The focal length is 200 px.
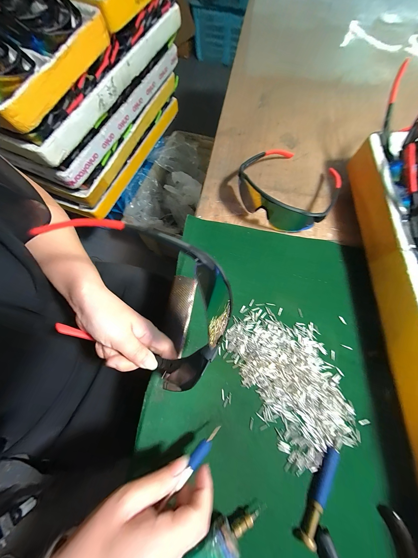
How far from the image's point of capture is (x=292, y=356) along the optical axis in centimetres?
26.2

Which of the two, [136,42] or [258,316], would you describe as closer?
[258,316]

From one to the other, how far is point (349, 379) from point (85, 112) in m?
0.791

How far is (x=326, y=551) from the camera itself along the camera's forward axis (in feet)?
0.631

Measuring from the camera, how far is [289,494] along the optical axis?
0.707 ft

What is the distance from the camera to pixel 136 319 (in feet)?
0.745

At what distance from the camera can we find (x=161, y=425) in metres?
0.237

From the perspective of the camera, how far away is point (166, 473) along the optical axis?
17.9cm

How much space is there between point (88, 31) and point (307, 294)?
0.755m

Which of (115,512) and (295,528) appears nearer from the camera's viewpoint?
(115,512)

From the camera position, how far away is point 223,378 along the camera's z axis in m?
0.255

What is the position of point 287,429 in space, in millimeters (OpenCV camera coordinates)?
(92, 176, 236)

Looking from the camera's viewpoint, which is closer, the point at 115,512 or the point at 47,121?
the point at 115,512

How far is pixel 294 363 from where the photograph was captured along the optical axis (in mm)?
259

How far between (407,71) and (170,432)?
0.828 metres

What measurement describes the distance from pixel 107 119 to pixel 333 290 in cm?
77.8

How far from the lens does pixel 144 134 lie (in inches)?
31.18

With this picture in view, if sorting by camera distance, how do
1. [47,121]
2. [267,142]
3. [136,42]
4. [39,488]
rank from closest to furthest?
[267,142] < [47,121] < [136,42] < [39,488]

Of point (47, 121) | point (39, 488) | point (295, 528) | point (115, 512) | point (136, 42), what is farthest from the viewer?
point (39, 488)

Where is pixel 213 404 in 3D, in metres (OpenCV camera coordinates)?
(0.006, 0.154, 0.245)

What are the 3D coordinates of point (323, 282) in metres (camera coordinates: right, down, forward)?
(0.168, 0.005, 0.295)

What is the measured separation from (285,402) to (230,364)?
7.8 cm

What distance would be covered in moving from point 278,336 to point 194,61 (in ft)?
6.634
